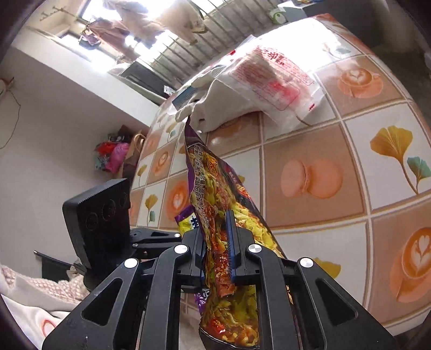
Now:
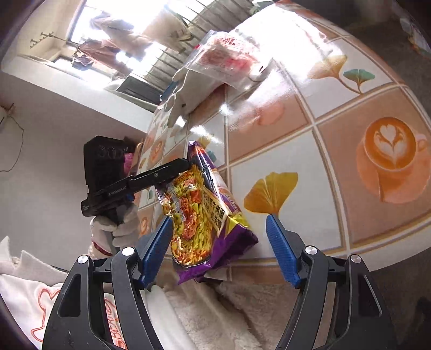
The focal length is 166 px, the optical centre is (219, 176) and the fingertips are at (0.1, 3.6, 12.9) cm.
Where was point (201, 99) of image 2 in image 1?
[226, 120]
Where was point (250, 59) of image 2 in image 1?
[301, 91]
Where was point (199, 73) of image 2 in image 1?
[231, 89]
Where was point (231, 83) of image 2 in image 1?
[273, 117]
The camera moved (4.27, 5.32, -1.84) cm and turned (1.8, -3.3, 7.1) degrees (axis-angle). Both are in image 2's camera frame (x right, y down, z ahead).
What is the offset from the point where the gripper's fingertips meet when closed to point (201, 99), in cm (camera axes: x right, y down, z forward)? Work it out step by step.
Match in image 1: (226, 120)
Lens distortion: small
Without the rotation = (226, 120) rotated by (-1.8, 3.3, -7.1) degrees = (229, 125)
Shift in x = 229 - 201 = 28 px
Pixels from centre = 229 - 219 = 10 px
Depth = (focal length * move right - pixels from centre * move ahead) / shift = (166 * 4.27 - 10 * (-1.84)) / 28 = (708.82 - (-18.4)) / 28 = 727.22 / 28 = 26.0 cm
Right of the camera: about -3.0 cm
Down from the camera: about -13.1 cm
From the fingertips = (right, down, depth) - fingertips = (-3.0, -13.1, 26.0) - (0.1, 3.6, 12.9) = (-3.1, -16.7, 13.1) cm
Between the fingers? no
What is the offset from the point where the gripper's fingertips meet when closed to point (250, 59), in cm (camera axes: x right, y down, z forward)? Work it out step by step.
Match in image 1: (301, 91)
Lens distortion: too large to triangulate
Depth by eye: about 17.0 cm
Right of the camera: about 3.9 cm
Down from the camera: about -14.9 cm
From the fingertips = (right, down, depth) - fingertips = (3.9, -14.9, 17.0) - (0.1, 3.6, 12.9) = (3.8, -18.5, 4.1) cm
Between the fingers? no
